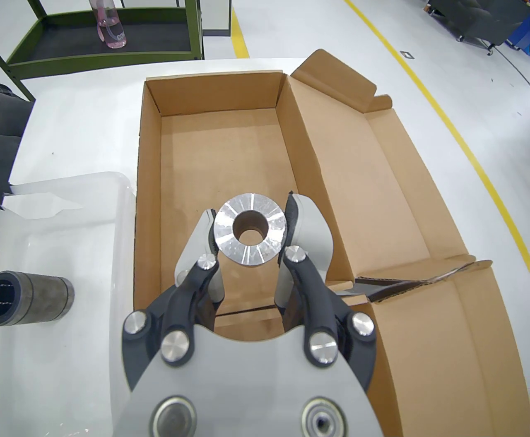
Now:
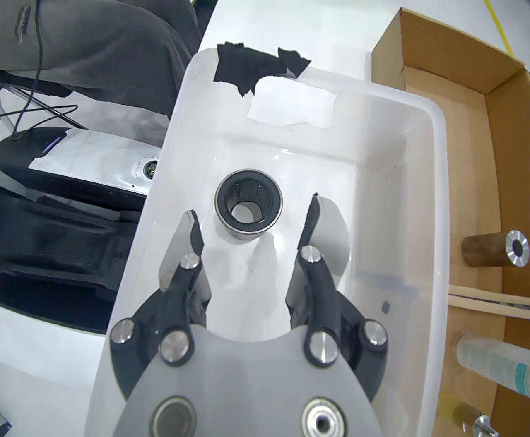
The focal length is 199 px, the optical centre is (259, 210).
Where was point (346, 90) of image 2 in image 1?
[49, 188]
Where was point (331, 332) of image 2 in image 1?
on the gripper
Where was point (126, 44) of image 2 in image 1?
out of view
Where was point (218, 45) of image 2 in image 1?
out of view
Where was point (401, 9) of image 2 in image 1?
[146, 79]
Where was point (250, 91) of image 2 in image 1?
[1, 208]
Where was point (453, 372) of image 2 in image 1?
hidden
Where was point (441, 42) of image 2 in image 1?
[198, 88]
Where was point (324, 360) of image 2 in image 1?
on the gripper
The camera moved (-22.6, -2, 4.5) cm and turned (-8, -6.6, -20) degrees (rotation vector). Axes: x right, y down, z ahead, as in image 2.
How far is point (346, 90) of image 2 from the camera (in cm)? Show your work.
In image 1: (49, 188)
Lens distortion: too large to triangulate
Depth by eye ≈ 14.8 cm
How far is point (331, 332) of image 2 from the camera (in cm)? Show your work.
In image 1: it moves with the camera, so can't triangulate
Depth by eye ≈ 6.1 cm
